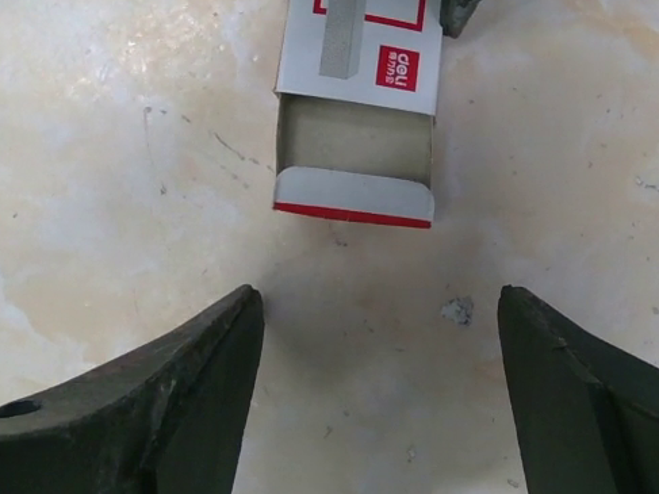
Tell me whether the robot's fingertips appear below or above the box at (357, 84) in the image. below
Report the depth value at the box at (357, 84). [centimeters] 14.1 centimetres
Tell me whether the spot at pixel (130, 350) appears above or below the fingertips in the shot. below
